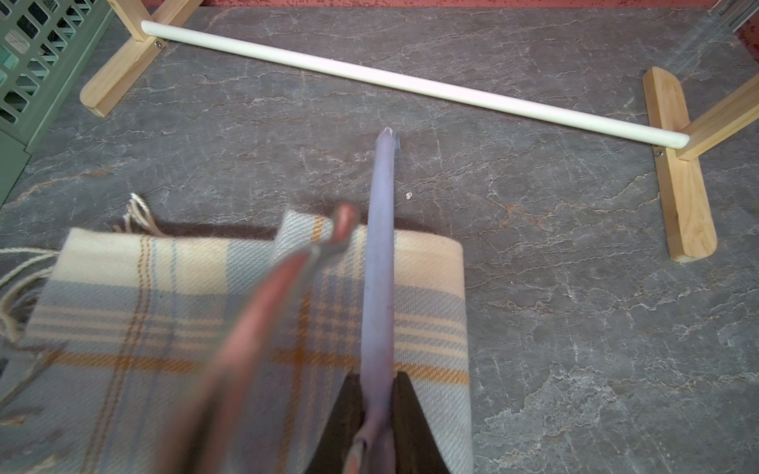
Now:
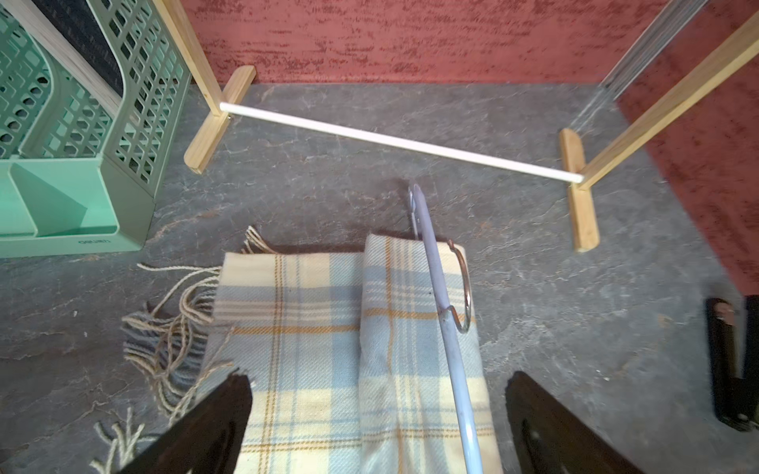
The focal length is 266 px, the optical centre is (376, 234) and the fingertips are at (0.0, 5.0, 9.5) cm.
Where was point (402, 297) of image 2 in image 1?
[332, 327]
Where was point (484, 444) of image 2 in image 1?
out of view
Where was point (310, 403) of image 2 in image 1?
out of view
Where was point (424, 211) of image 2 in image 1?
[380, 169]
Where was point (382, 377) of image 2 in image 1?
out of view
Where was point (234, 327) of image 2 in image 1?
[50, 352]
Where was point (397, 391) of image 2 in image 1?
out of view
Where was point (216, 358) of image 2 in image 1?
[2, 406]
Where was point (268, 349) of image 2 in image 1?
[100, 395]
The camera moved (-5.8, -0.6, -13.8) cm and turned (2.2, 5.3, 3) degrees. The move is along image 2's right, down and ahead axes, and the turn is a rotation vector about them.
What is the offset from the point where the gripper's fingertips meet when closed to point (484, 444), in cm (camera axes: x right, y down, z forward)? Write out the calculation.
In image 1: out of view, so can't triangulate
Estimated depth: about 26.7 cm
Right of the camera: about 10.9 cm
Down from the camera: about 19.7 cm
From the fingertips = (right, down, depth) - fingertips = (10.9, 19.7, 26.7) - (0.0, 5.0, 9.5) = (10.9, 14.7, 17.2) cm
Between the fingers? no
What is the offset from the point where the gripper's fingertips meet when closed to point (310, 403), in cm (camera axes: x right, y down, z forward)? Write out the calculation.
In image 1: out of view, so can't triangulate
Estimated depth: about 27.2 cm
Right of the camera: about -6.7 cm
Down from the camera: about 16.2 cm
From the fingertips = (right, down, depth) - fingertips = (-6.7, 16.2, 27.2) - (0.0, 5.0, 9.5) = (-6.7, 11.2, 17.7) cm
Between the fingers? no
